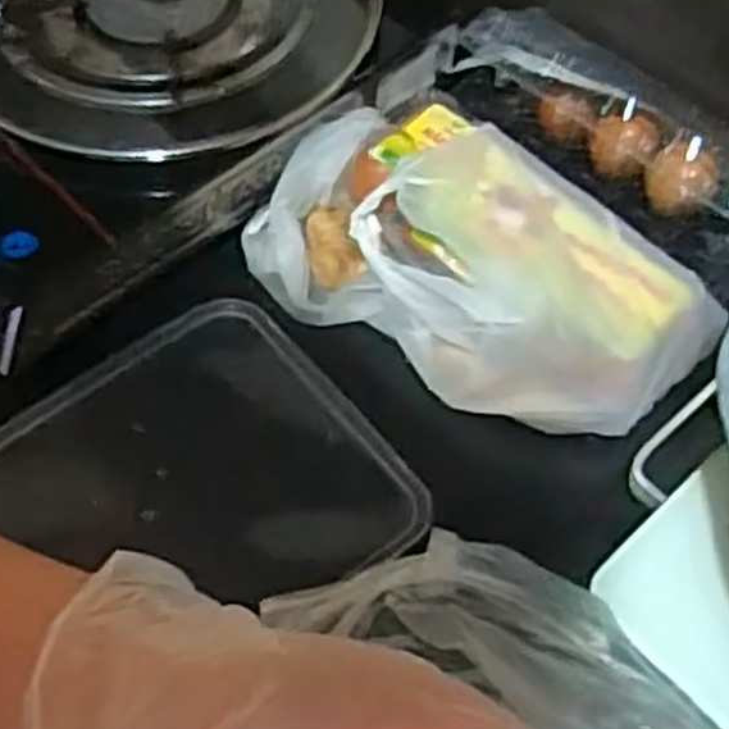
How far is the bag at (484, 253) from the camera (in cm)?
60.7
